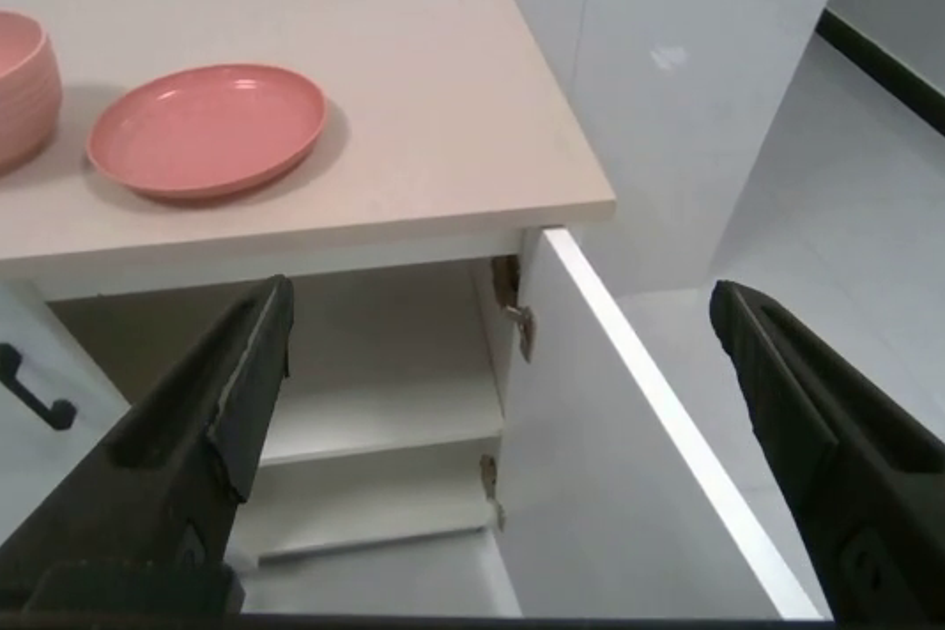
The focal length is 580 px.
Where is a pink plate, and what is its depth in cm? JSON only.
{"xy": [211, 128], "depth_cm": 46.1}
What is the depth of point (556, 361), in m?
0.468
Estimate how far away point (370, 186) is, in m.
0.417
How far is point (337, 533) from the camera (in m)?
0.885
